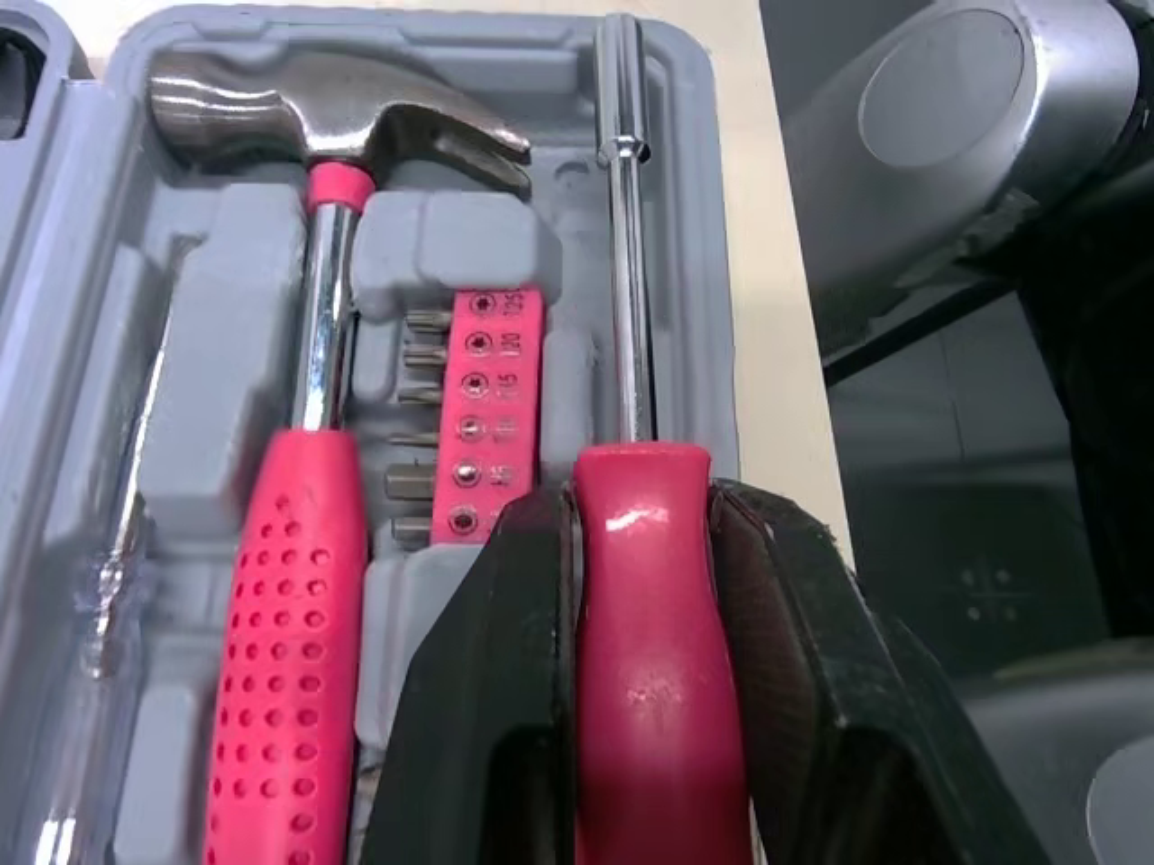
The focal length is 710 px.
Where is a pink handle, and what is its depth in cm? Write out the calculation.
Location: (282, 737)
Opposite edges: (226, 644), (358, 654)
Apparent size = √((358 - 226)² + (654 - 644)²) = 132 px
True size ≈ 2.0 cm
Distance from the camera = focal length · true size / apparent size = 710 · 2.0 / 132 = 10.8 cm
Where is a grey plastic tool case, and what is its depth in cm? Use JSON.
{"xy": [114, 229], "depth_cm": 12.6}
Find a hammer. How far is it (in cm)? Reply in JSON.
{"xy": [347, 116], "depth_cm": 13.6}
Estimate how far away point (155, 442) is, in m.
0.11
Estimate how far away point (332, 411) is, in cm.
12.1
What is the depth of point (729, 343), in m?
0.12
